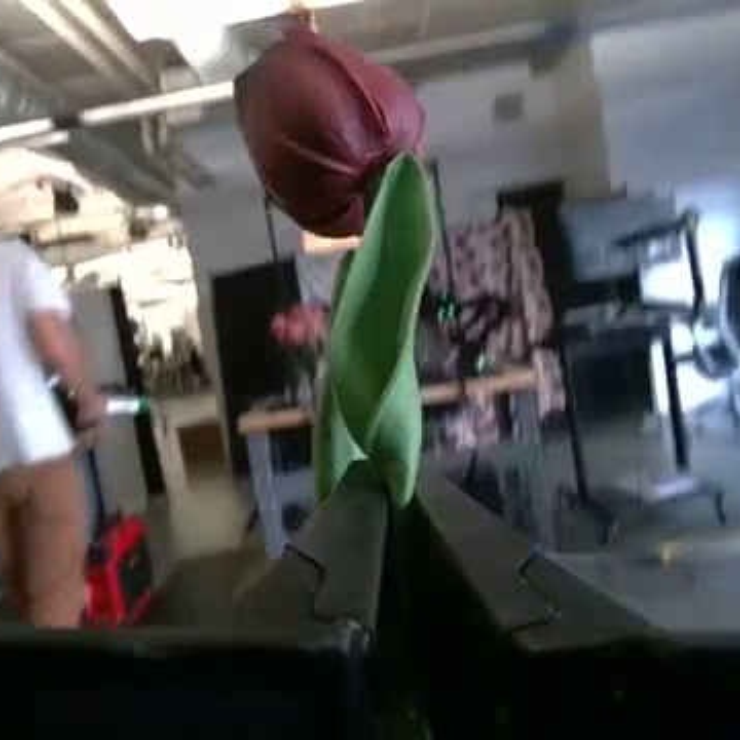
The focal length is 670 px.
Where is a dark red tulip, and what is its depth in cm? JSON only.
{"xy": [327, 124], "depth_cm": 10.3}
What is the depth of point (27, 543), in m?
1.867
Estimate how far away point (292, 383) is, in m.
2.852
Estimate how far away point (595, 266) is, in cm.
272.5
